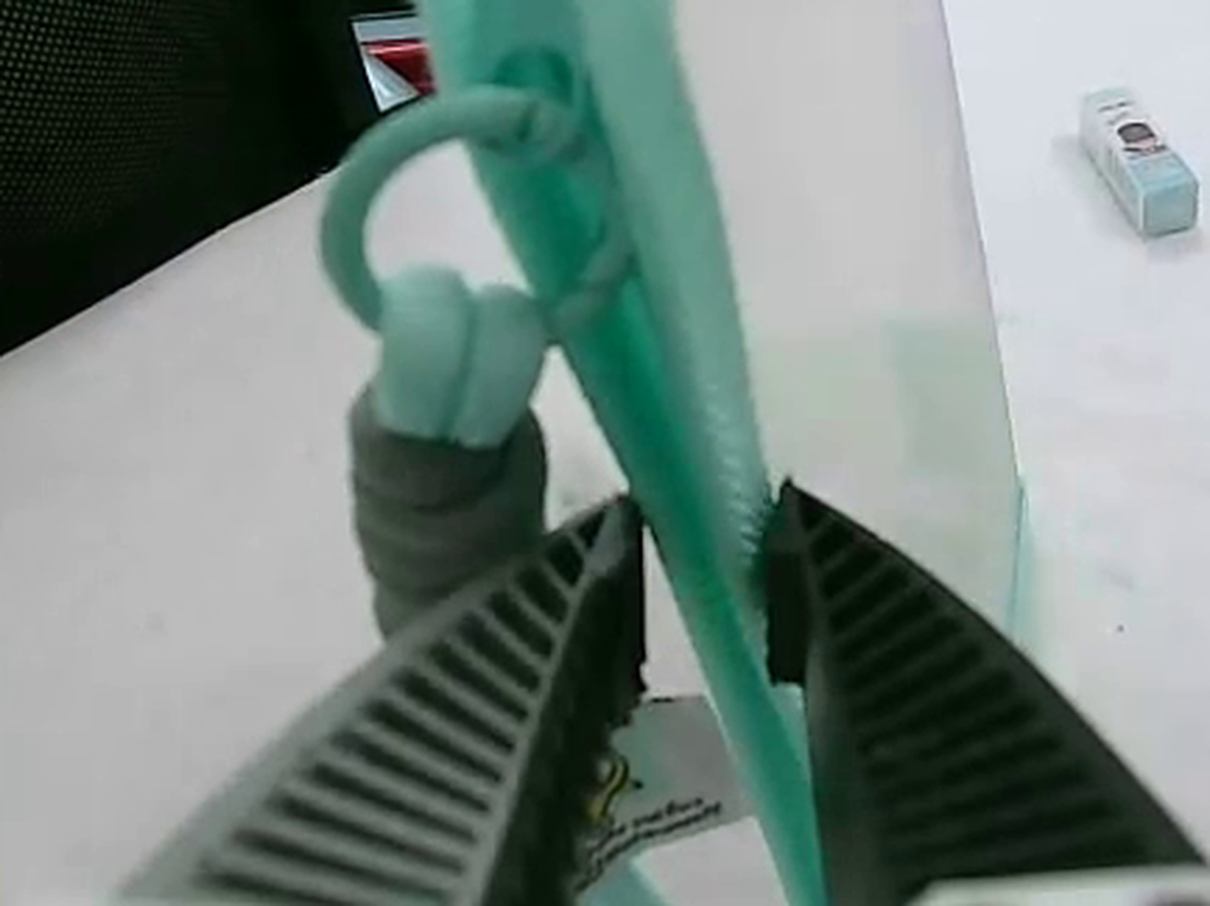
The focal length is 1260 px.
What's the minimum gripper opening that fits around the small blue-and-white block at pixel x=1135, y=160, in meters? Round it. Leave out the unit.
0.02
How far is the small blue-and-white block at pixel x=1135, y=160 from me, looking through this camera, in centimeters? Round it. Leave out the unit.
38
